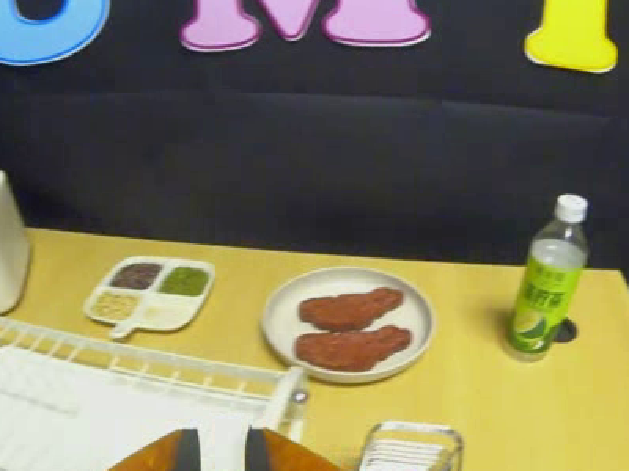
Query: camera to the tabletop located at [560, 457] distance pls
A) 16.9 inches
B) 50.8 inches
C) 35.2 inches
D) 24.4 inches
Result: A
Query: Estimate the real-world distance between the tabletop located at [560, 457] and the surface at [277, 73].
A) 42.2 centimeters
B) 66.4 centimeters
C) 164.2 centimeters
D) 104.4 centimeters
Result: B
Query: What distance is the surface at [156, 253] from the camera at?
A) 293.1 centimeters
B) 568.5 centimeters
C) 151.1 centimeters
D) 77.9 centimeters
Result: D
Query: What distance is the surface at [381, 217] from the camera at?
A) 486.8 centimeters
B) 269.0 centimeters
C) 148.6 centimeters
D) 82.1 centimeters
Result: D
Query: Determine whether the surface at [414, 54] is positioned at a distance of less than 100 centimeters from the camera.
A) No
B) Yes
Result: B
